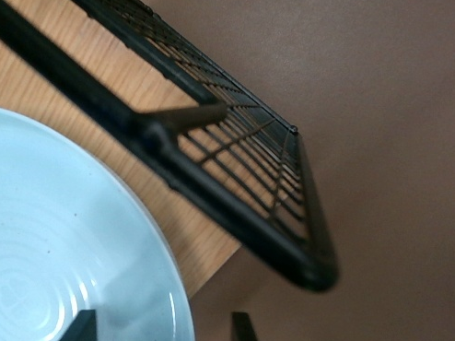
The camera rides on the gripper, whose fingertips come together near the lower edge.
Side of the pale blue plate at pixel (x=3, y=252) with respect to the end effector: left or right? Left.
